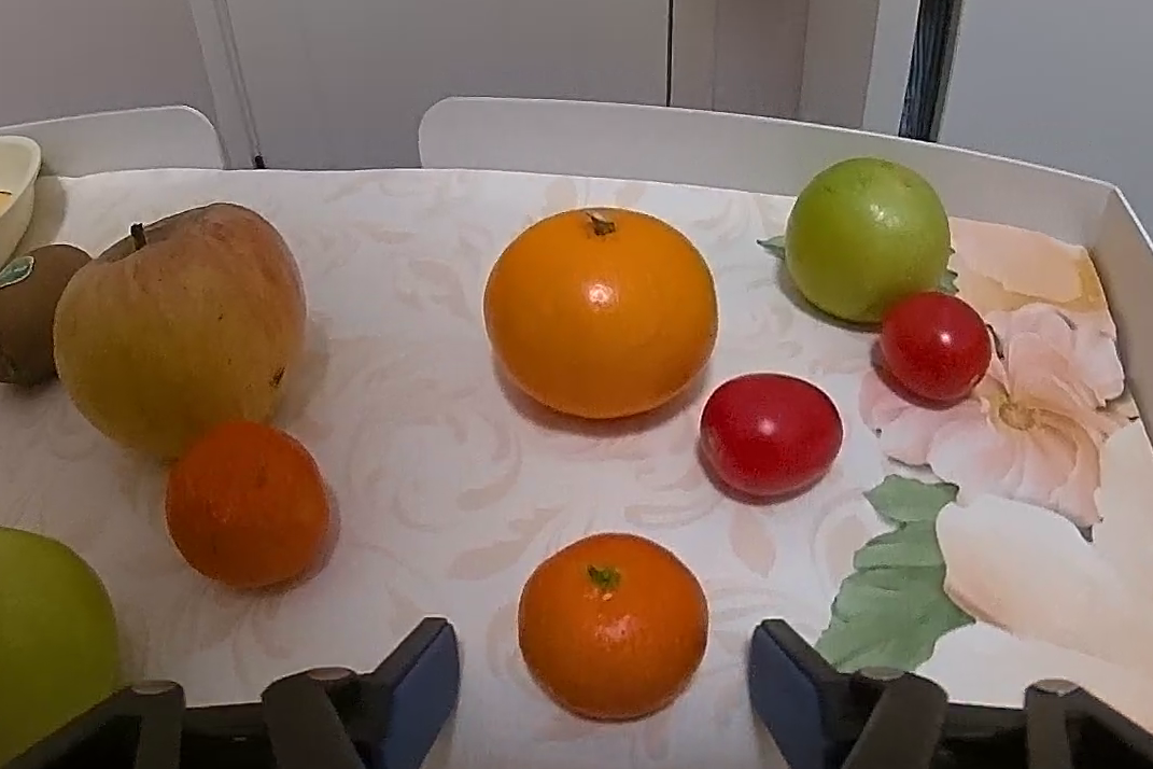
Moving the center of a region of interest from the mandarin located at (x=602, y=310) over to the kiwi, is the horizontal move to the right or left? Format: JSON -> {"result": "left"}
Turning the camera which way, right or left, would succeed in moving the kiwi toward the centre of the frame? Format: JSON -> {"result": "left"}
